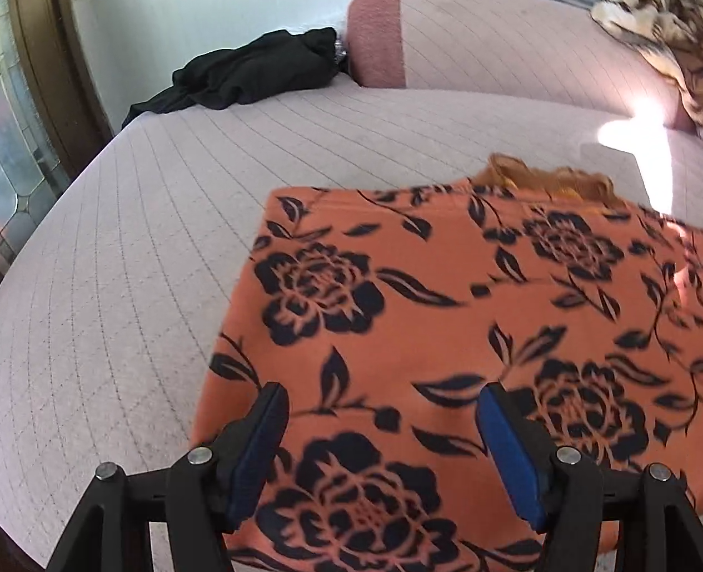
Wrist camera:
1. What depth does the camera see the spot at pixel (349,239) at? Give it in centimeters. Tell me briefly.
The z-distance from the camera to the spot at pixel (349,239) is 22.2 cm.
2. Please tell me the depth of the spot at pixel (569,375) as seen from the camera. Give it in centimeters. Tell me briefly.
From the viewpoint of this photo, the spot at pixel (569,375) is 13.8 cm away.
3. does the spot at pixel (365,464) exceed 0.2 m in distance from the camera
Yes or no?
No.
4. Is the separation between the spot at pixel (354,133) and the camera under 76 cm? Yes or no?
Yes.
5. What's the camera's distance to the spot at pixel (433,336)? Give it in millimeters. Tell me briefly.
In camera coordinates, the spot at pixel (433,336) has a depth of 165 mm.
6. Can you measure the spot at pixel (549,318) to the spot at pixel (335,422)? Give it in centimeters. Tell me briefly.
Going straight from the spot at pixel (549,318) to the spot at pixel (335,422) covers 12.4 cm.
